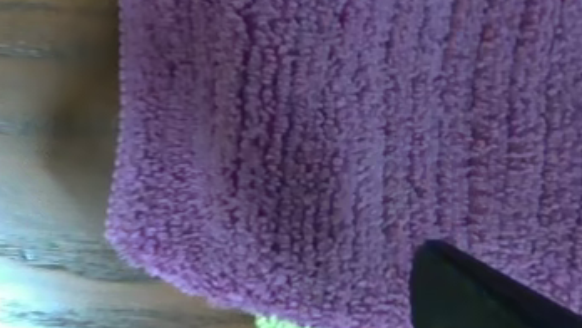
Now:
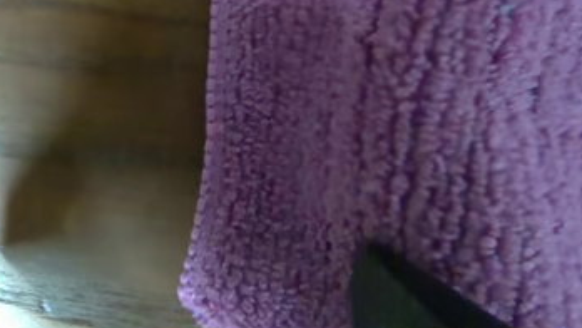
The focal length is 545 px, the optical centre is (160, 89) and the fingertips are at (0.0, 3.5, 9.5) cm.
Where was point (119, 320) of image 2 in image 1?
[88, 264]
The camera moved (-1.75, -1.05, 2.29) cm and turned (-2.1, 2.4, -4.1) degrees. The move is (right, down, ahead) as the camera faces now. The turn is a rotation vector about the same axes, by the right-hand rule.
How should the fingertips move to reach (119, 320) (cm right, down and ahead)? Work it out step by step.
Same point in image 1: (88, 264)
Lens distortion: small
Without the rotation = (88, 264) rotated by (2.1, -2.4, 4.1) degrees = (54, 237)
Shift in y = 237 - 320 = -83 px
Pixels from centre = 237 - 89 = 148 px
Depth = (focal length * move down - pixels from centre * move ahead) / shift = (545 * (-1.05) - 148 * 2.29) / (-83) = (-572.25 - 338.92) / (-83) = -911.17 / (-83) = 11.0 cm
Right of the camera = (x - centre x) * depth / focal length = (119 - 160) * 11.0 / 545 = -0.8 cm
Down from the camera = (y - centre y) * depth / focal length = (320 - 89) * 11.0 / 545 = 4.7 cm
From the fingertips = (right, down, depth) - fingertips = (-0.8, 4.7, 11.0) - (0.0, 3.5, 9.5) = (-0.8, 1.2, 1.5) cm
Between the fingers? maybe
